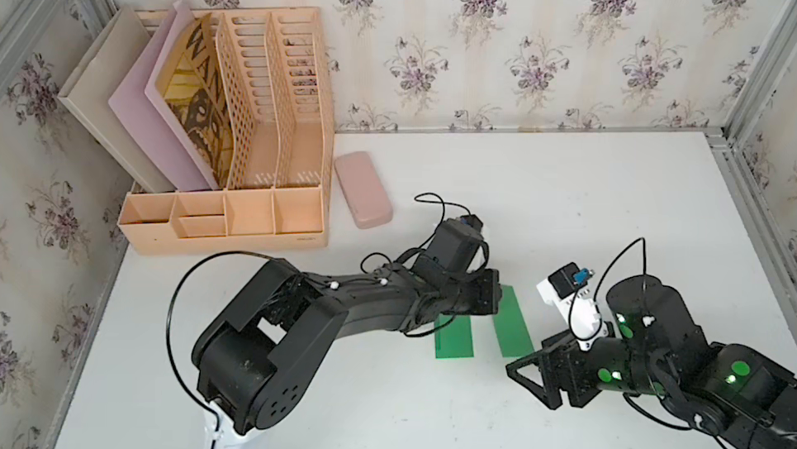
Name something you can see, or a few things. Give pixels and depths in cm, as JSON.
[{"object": "pink folder board", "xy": [139, 93], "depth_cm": 86.9}, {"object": "yellow black patterned book", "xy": [192, 84], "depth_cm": 100.0}]
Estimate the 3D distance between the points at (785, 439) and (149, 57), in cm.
93.0
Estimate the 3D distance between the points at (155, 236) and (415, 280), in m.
0.503
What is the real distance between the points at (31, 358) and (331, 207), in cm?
50.9
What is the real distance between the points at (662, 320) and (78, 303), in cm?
89.9
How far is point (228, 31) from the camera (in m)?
1.056
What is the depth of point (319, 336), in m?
0.521
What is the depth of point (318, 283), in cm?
57.1
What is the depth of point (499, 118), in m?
1.257
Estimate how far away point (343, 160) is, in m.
1.190
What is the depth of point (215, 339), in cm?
53.7
